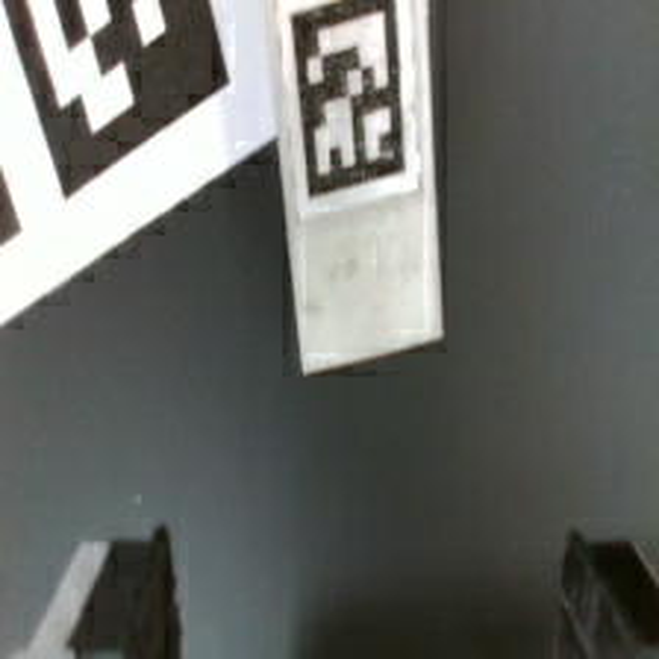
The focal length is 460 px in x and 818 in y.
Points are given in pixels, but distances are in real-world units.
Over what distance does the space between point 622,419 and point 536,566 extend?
3.5cm

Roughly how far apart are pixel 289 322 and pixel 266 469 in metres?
0.027

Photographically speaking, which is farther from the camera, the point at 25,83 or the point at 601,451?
the point at 601,451

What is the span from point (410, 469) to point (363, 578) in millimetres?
25

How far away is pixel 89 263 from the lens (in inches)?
4.97

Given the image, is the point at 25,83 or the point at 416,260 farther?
the point at 25,83

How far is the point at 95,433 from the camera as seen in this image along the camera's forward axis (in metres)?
0.136

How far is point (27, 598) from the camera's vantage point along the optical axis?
14.6cm

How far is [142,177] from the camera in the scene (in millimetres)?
122

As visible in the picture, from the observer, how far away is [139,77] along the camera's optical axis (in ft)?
0.385

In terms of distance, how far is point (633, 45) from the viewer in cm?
11.7

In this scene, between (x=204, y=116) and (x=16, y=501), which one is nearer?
(x=204, y=116)

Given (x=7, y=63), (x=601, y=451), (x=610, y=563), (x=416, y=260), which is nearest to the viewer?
(x=610, y=563)

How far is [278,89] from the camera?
90 mm

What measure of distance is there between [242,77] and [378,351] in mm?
53

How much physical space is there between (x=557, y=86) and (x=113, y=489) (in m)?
0.139

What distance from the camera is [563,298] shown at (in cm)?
12.9

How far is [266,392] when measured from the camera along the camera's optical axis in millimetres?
134

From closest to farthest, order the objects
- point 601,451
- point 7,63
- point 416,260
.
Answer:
1. point 416,260
2. point 7,63
3. point 601,451

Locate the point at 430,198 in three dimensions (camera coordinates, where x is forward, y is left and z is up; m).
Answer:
(0.094, -0.020, 0.014)

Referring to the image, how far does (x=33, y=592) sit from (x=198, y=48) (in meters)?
0.109

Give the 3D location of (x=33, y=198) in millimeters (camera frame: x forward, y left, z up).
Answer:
(123, 79, 19)

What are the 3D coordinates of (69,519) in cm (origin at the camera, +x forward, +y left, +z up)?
(14.1, 8.0, -3.3)
